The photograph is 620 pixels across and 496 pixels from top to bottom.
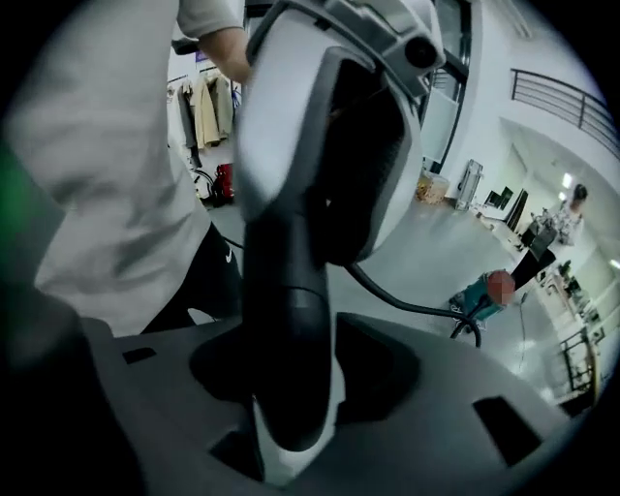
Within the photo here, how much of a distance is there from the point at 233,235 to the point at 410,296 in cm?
161.7

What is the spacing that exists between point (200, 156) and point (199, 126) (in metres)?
0.649

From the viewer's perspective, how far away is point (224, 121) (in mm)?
1002

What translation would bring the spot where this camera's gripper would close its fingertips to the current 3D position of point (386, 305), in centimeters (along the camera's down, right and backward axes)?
(39.5, 56.8, -79.9)

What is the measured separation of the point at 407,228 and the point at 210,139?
90.91 inches

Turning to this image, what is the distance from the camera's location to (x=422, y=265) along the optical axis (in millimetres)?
1175

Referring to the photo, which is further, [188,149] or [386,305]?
[188,149]

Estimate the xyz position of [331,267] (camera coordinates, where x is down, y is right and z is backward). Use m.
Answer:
(0.205, 0.203, -1.133)

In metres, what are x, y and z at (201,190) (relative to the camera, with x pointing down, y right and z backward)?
(-0.614, -1.240, -1.483)

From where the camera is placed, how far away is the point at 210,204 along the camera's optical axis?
172.0 centimetres

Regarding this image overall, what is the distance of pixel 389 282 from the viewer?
104.6 cm

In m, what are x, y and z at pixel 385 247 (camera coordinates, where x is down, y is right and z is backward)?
(0.056, 0.775, -1.333)

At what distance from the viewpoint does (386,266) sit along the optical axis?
116.0cm

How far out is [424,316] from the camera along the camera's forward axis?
0.829 metres

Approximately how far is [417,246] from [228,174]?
7.356ft

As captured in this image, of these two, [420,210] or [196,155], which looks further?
[420,210]

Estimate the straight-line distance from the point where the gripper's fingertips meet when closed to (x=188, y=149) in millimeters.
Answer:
1854

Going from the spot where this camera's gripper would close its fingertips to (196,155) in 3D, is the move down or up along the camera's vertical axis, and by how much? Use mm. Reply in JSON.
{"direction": "up", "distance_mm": 1055}

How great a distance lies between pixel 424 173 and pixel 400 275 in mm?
2145

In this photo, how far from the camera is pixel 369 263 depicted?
118.6 centimetres

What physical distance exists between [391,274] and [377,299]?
298 mm

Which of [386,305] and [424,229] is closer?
[386,305]

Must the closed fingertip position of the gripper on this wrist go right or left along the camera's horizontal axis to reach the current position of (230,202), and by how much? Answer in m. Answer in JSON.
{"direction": "left", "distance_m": 0.984}

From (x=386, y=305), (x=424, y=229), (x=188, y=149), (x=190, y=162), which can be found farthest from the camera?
(x=424, y=229)

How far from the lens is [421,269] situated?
3.750 feet

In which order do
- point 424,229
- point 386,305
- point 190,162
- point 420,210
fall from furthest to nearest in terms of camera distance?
point 420,210
point 424,229
point 190,162
point 386,305

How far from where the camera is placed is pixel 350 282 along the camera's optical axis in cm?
104.1
